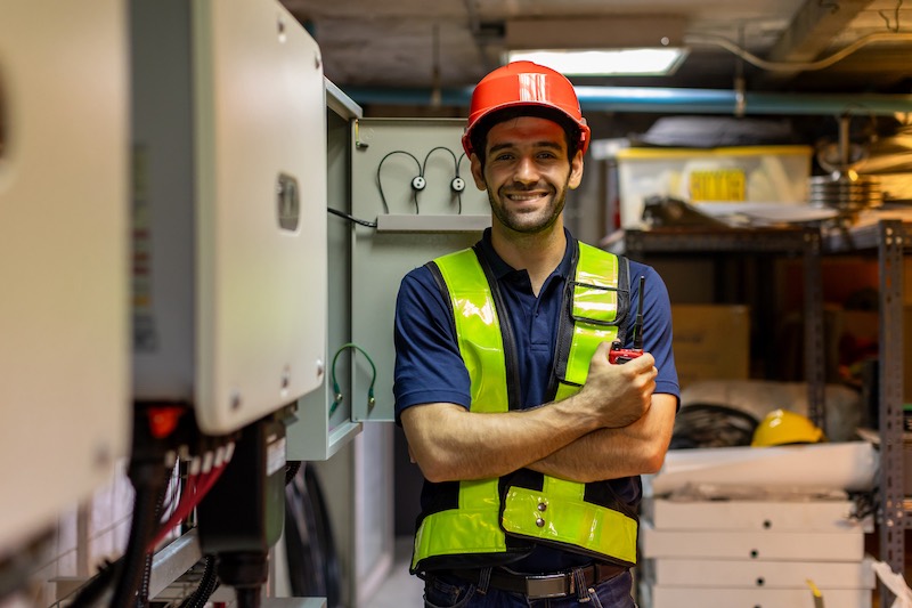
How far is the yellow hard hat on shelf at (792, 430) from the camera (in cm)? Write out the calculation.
Endpoints: (751, 441), (824, 436)
Physical size ≈ 23.6 cm
Apparent size = sqrt((824 - 751)^2 + (441 - 436)^2) = 73 px
Focal length ≈ 880 px
Distance = focal length * physical size / apparent size = 880 * 23.6 / 73 = 284.5 cm
